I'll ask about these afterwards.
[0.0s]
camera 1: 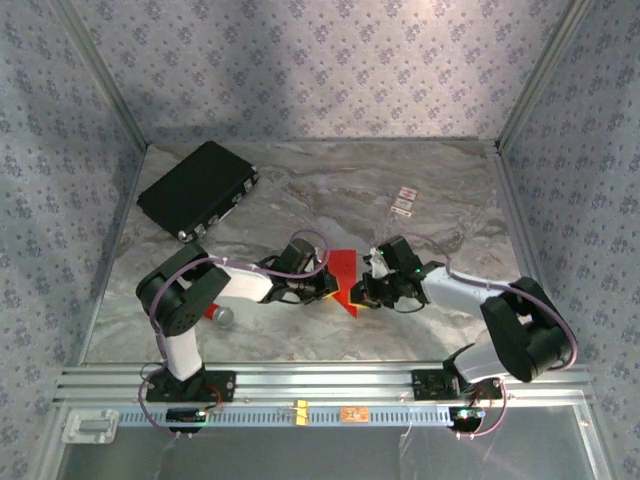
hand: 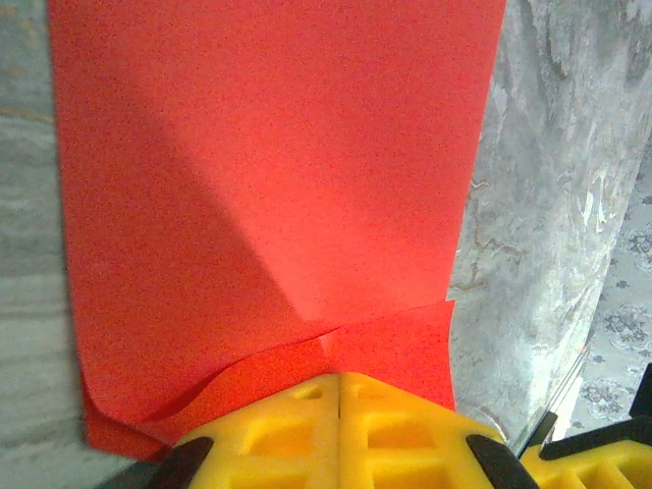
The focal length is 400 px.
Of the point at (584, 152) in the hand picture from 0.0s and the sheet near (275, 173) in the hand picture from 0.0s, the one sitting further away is the point at (584, 152) in the hand picture from 0.0s.
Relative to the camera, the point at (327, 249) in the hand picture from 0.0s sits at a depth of 8.0 cm.
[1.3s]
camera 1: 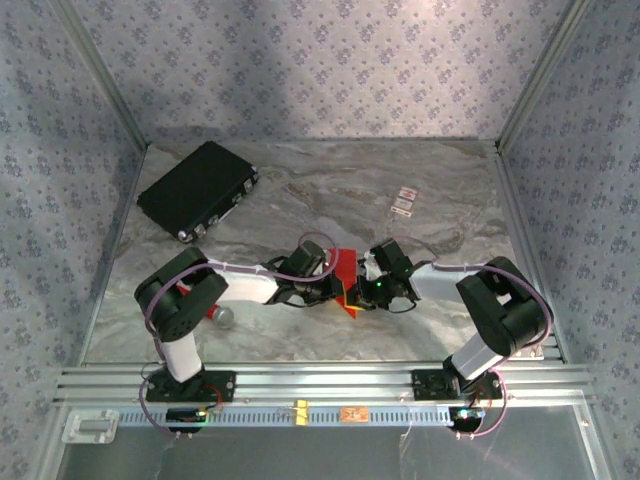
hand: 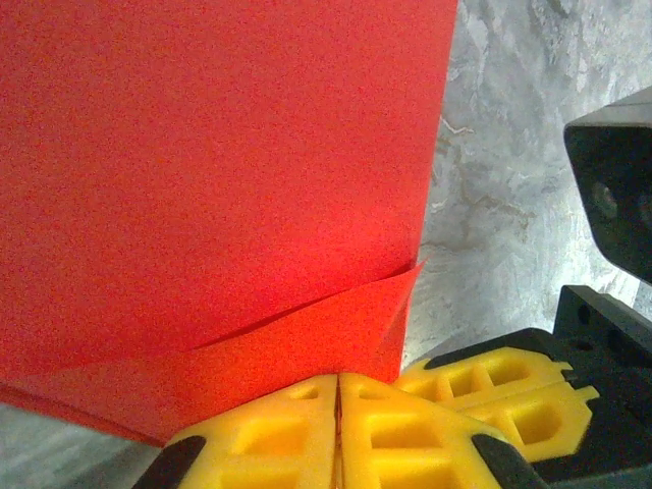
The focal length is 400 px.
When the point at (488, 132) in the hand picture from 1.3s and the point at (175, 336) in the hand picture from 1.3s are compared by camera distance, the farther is the point at (488, 132) in the hand picture from 1.3s.
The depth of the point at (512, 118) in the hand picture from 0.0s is 13.4 cm.
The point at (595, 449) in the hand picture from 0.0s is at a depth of 11.5 cm.
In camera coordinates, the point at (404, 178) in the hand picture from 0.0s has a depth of 9.2 cm.
